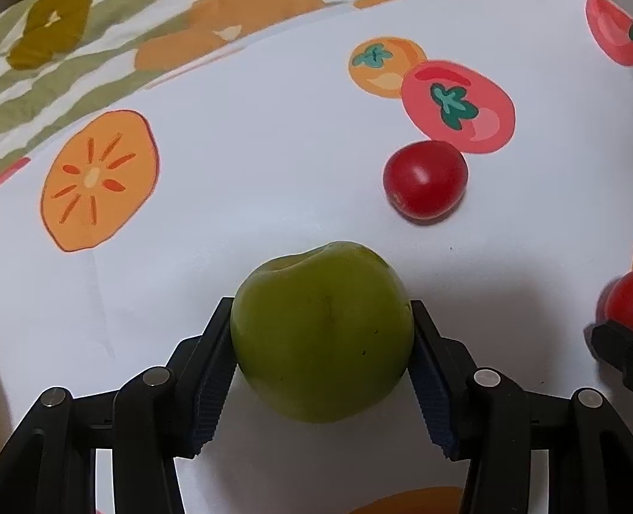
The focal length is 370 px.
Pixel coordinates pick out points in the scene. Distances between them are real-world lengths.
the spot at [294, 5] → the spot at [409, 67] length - 0.365 m.
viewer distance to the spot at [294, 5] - 0.425 m.
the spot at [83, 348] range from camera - 0.140 m.
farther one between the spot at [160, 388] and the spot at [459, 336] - The spot at [459, 336].
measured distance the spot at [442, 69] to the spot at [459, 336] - 0.137 m.
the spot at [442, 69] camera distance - 0.170 m.
